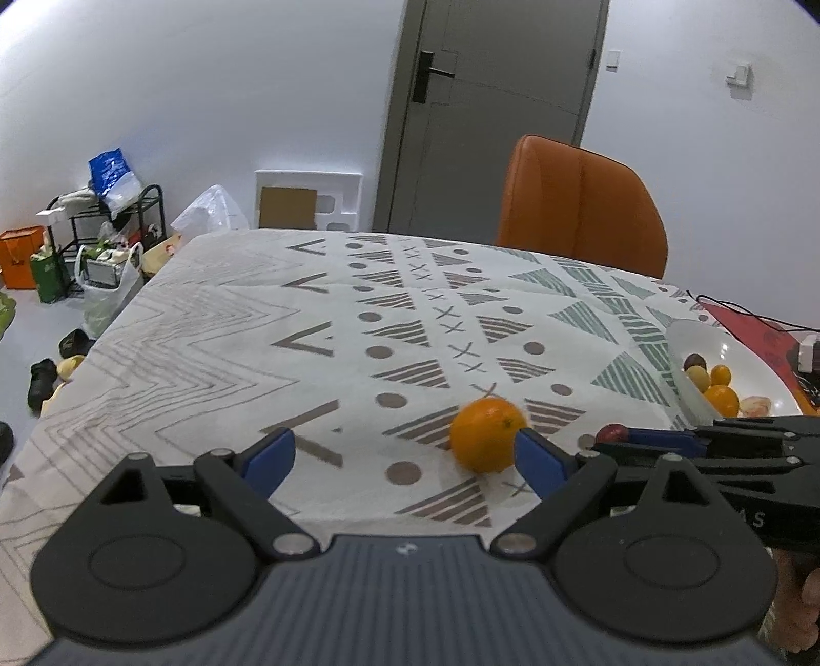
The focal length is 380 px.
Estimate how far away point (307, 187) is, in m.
1.460
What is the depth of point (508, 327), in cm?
30.4
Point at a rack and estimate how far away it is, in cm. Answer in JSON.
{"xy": [152, 195], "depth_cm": 133.0}
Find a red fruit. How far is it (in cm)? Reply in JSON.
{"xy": [616, 431], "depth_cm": 17.8}
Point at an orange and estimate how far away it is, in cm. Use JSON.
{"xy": [485, 426], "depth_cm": 18.3}
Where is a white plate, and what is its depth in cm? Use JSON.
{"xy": [727, 348], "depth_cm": 31.2}
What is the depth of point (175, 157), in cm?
129.0
